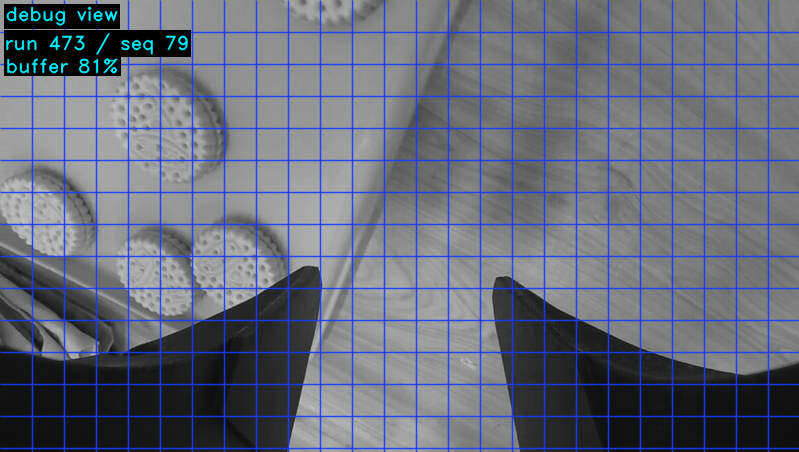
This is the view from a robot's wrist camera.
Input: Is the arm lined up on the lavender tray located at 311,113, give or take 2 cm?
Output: No.
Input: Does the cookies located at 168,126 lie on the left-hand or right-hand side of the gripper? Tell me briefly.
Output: Left.
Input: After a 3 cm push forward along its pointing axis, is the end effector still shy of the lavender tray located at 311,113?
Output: Yes.
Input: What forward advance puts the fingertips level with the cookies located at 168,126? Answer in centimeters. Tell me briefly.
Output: Around 6.3 cm to go.
